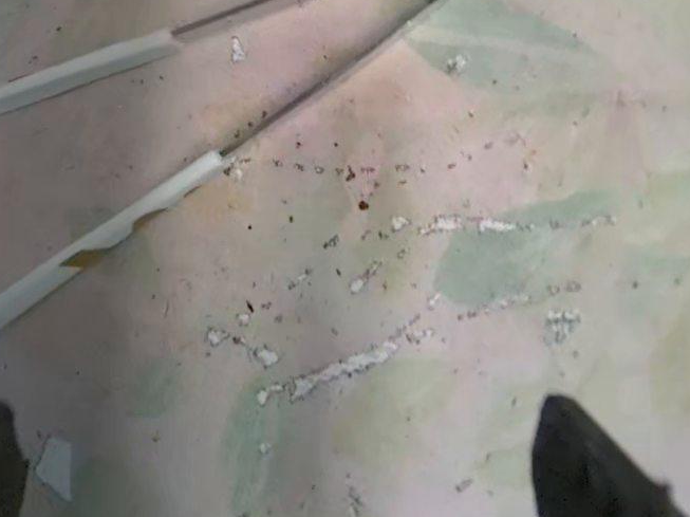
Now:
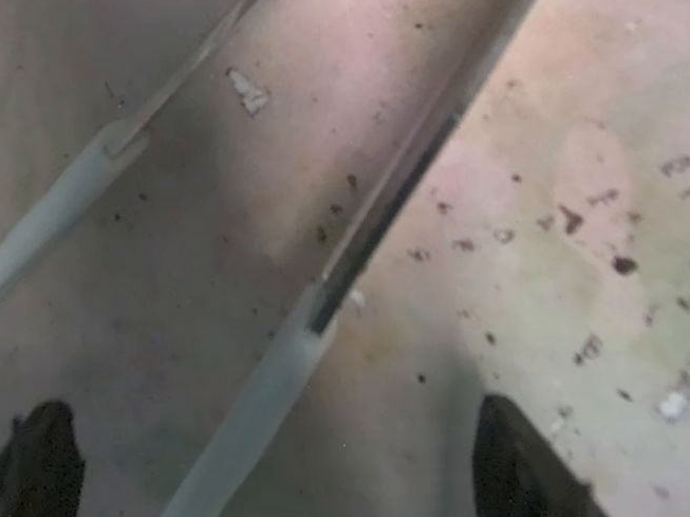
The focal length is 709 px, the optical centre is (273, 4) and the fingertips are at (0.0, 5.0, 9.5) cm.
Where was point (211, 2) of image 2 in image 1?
[240, 0]
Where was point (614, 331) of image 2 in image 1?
[346, 237]
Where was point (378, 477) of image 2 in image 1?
[202, 275]
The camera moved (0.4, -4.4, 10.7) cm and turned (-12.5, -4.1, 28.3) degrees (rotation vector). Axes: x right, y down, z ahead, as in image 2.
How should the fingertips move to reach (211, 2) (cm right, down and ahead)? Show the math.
Same point in image 1: (240, 0)
Lens distortion: small
Corrected for the turn = (240, 0) rotated by (12.5, 4.1, -28.3) degrees = (253, -147)
Disparity in y = -147 - 2 = -149 px
Pixels from centre = -147 - 4 = -151 px
Depth = (focal length * move down - pixels from centre * move ahead) / disparity = (709 * (-4.4) - (-151) * 10.7) / (-149) = (-3119.6 - (-1615.7)) / (-149) = -1503.9 / (-149) = 10.1 cm
Right of the camera = (x - centre x) * depth / focal length = (211 - 273) * 10.1 / 709 = -0.9 cm
Down from the camera = (y - centre y) * depth / focal length = (2 - 4) * 10.1 / 709 = 0.0 cm
From the fingertips = (right, down, depth) - fingertips = (-0.9, 0.0, 10.1) - (0.0, 5.0, 9.5) = (-0.9, -5.0, 0.6) cm
If I closed now, would that point be between the fingertips? no
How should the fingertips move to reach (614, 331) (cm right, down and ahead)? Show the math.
Same point in image 1: (346, 237)
Lens distortion: small
Corrected for the turn = (346, 237) rotated by (12.5, 4.1, -28.3) degrees = (455, 11)
Disparity in y = 11 - 331 = -320 px
Pixels from centre = 11 - 4 = 7 px
Depth = (focal length * move down - pixels from centre * move ahead) / disparity = (709 * (-4.4) - 7 * 10.7) / (-320) = (-3119.6 - 74.9) / (-320) = -3194.5 / (-320) = 10.0 cm
Right of the camera: about 4.8 cm
Down from the camera: about 4.3 cm
From the fingertips = (right, down, depth) - fingertips = (4.8, 4.3, 10.0) - (0.0, 5.0, 9.5) = (4.8, -0.7, 0.5) cm
If I closed now, would that point be between the fingertips? maybe
